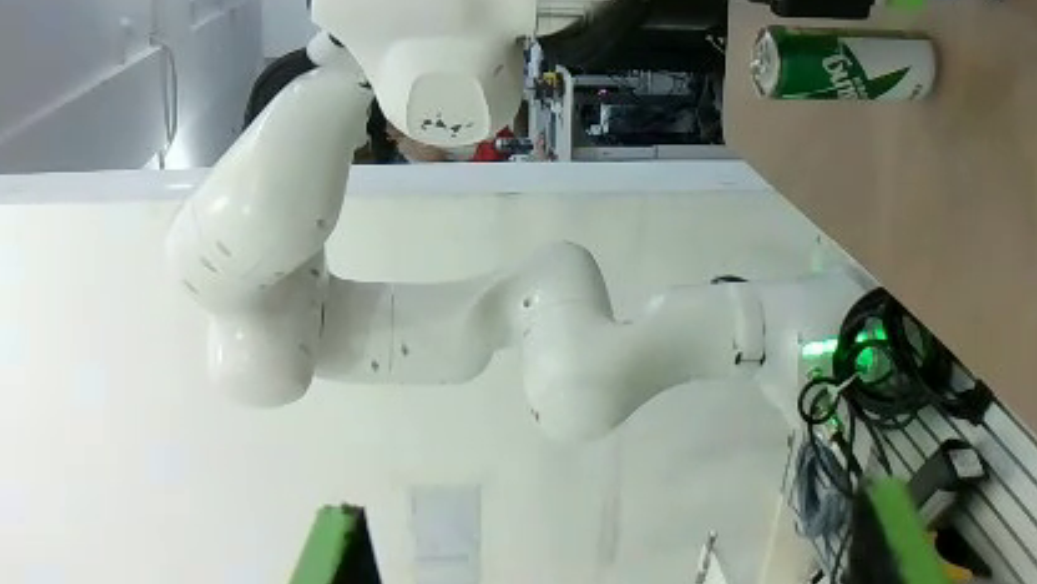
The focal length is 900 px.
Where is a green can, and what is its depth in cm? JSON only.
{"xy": [846, 63], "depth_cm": 58.2}
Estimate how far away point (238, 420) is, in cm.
194.3
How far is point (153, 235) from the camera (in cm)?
178.3
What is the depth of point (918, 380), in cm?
79.7
